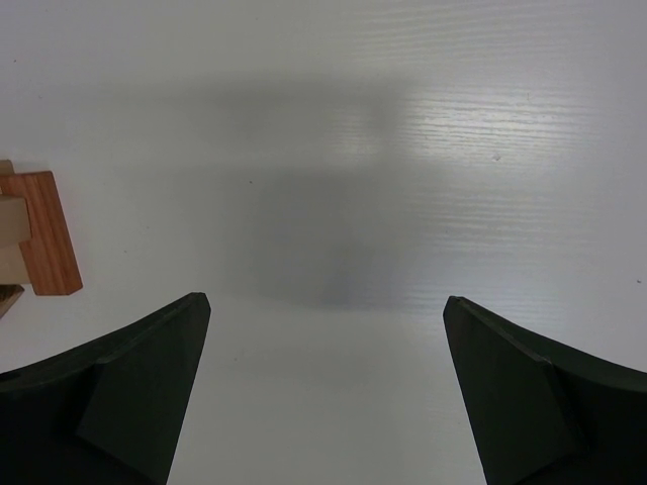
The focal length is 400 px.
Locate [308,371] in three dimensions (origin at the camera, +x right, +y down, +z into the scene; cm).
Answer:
(-1.6, 9.2, 29.4)

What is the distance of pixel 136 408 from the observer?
0.09 meters

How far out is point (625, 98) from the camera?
21.7cm

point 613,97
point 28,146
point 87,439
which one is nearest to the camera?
point 87,439

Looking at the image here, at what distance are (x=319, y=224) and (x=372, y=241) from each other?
0.118 ft

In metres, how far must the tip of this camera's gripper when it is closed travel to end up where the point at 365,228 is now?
0.12

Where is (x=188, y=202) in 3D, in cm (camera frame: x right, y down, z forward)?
(-9.6, -3.0, 26.8)

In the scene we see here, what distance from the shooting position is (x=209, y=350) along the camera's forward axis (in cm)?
30.0

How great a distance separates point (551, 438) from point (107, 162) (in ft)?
0.94

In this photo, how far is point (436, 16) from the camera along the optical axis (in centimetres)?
21.8

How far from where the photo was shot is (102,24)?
242mm

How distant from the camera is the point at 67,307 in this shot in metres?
0.31

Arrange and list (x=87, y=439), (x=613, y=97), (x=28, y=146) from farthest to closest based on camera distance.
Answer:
(x=28, y=146)
(x=613, y=97)
(x=87, y=439)

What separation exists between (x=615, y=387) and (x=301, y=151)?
0.697ft

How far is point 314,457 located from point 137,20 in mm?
333

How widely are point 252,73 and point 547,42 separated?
168 millimetres

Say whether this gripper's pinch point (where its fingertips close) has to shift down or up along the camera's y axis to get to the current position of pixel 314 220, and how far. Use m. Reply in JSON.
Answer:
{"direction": "up", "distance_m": 0.039}

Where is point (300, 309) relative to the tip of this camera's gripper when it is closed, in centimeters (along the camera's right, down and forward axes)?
(-1.8, 2.2, 13.2)

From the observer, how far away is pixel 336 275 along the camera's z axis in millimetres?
270

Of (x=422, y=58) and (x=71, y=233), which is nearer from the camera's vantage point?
(x=422, y=58)

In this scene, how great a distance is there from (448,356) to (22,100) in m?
0.34

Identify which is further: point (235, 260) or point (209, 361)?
point (209, 361)

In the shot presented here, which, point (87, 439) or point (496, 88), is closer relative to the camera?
point (87, 439)

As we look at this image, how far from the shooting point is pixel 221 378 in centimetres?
30.6

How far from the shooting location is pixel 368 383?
291 mm

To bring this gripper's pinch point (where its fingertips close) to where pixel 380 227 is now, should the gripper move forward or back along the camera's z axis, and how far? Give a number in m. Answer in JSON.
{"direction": "forward", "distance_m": 0.107}

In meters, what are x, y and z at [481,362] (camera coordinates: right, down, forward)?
(0.043, 0.033, 0.113)
